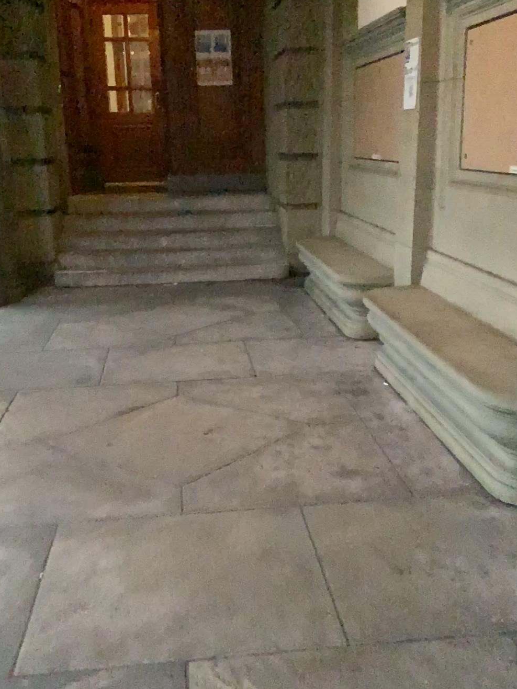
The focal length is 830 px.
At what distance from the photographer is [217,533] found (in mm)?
3187

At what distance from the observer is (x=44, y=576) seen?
2.89m

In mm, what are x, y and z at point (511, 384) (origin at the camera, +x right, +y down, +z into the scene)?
(1029, 163, 3382)

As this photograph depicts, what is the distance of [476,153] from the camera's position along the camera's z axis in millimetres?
4661

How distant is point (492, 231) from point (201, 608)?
8.83 ft

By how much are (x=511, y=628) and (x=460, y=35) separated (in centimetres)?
355

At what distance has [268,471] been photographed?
3784 mm

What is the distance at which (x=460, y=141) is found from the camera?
492 centimetres

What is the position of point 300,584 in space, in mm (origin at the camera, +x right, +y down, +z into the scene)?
(141, 818, 2800)

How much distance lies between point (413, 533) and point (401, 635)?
70 centimetres

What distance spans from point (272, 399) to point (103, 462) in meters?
1.19

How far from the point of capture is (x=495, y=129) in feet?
14.4

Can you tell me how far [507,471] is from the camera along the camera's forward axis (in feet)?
11.0

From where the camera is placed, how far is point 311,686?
2269mm

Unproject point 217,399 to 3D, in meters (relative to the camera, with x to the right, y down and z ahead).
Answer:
(-0.24, 0.32, 4.78)

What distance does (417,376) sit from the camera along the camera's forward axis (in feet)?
14.5
